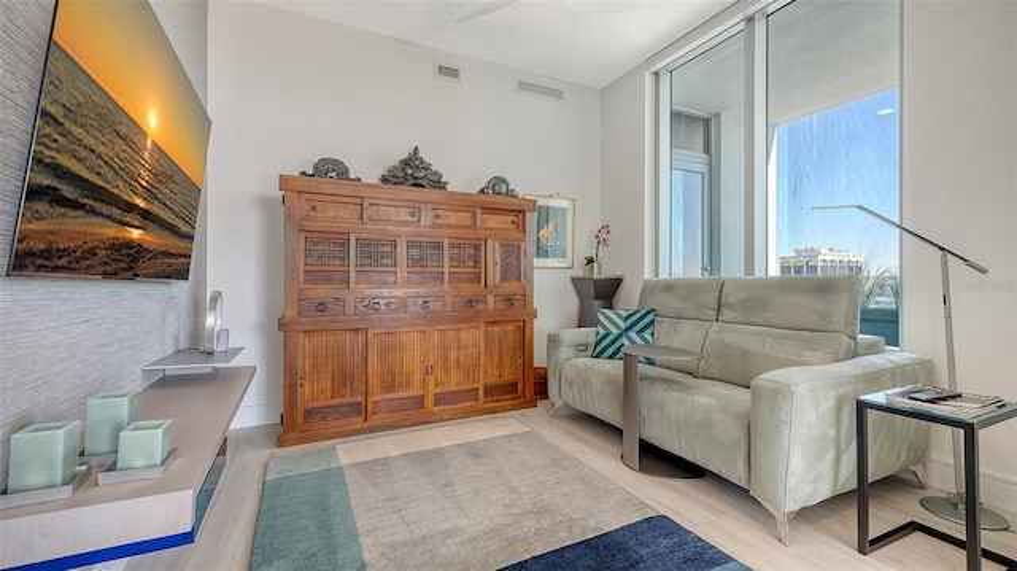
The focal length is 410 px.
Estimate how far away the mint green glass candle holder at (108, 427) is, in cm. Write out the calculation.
Edge pixels: (109, 393), (109, 454)
Actual size: about 16.9 cm
Size in the image = 454 - 393 = 61 px
Depth = focal length * actual size / size in the image = 410 * 16.9 / 61 = 113.6 cm
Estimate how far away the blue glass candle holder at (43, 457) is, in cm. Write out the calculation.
Edge pixels: (8, 456), (78, 456)
Actual size: about 15.1 cm
Size in the image = 78 - 8 = 70 px
Depth = focal length * actual size / size in the image = 410 * 15.1 / 70 = 88.4 cm
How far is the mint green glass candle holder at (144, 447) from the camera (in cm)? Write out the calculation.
Edge pixels: (117, 445), (172, 445)
Actual size: about 13.3 cm
Size in the image = 172 - 117 = 55 px
Depth = focal length * actual size / size in the image = 410 * 13.3 / 55 = 99.1 cm
